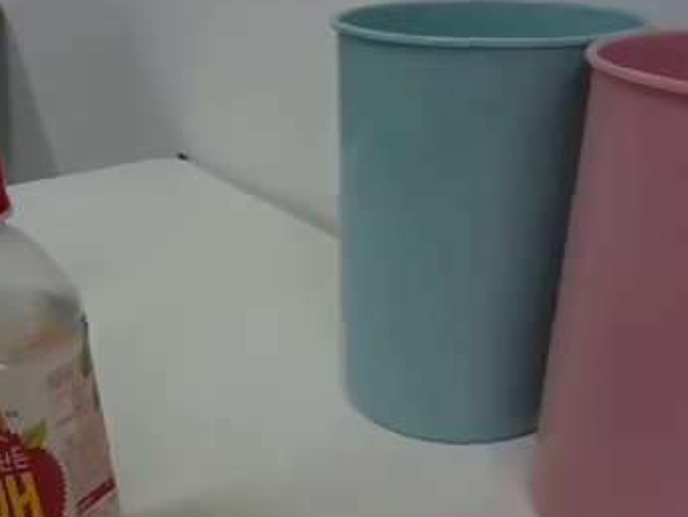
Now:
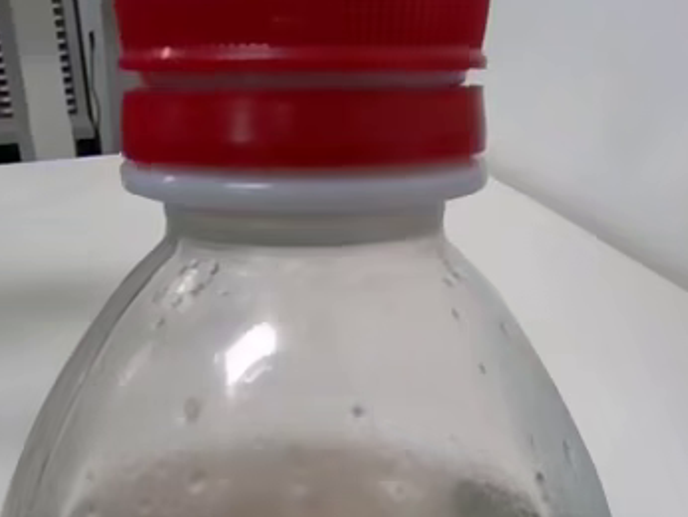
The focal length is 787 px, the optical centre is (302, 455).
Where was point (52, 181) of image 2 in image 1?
out of view
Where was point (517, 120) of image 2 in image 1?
[240, 143]
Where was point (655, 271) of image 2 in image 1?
[334, 238]
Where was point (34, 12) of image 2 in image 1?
out of view
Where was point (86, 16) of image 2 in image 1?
out of view
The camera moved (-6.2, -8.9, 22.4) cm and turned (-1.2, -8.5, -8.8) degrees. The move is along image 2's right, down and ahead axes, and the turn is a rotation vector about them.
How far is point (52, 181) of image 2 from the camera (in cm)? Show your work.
Match in image 1: out of view, so can't triangulate
Depth by eye ~ 63.5 cm
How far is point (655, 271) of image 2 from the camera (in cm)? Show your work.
Match in image 1: (334, 238)
Lens distortion: small
Without the rotation = (334, 238) rotated by (1.2, 8.5, 8.8) degrees = (488, 232)
Disparity in x = 488 - 655 = -167 px
Pixels from centre = 488 - 302 = 186 px
Depth = (focal length * move right - pixels from centre * move ahead) / disparity = (787 * (-6.2) - 186 * 22.4) / (-167) = (-4879.4 - 4166.4) / (-167) = -9045.8 / (-167) = 54.2 cm
